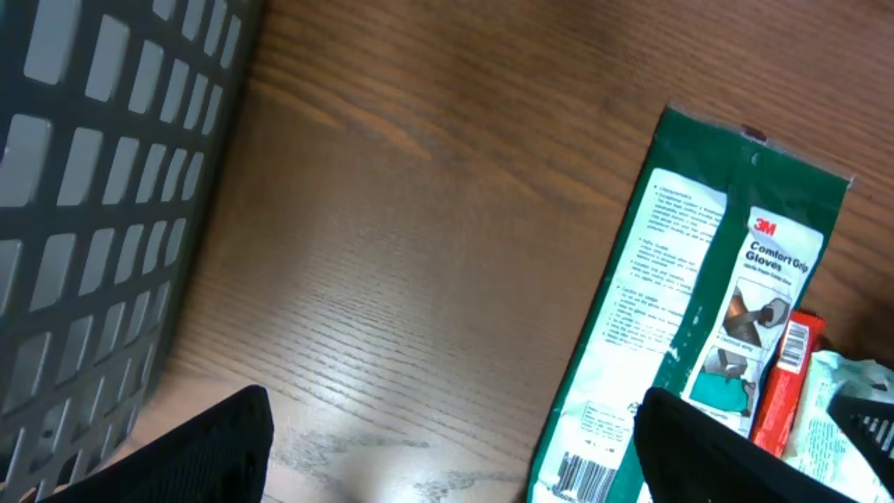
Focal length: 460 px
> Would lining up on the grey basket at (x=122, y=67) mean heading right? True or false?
false
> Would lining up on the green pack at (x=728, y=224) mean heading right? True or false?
true
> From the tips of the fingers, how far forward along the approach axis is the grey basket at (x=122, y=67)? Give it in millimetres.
92 millimetres
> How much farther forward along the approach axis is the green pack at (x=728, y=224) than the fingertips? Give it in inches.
8 inches
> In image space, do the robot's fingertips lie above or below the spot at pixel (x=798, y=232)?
below
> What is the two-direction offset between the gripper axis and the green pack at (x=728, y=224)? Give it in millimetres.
right: 179 millimetres, then down: 39 millimetres
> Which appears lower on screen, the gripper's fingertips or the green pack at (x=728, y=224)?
the gripper's fingertips
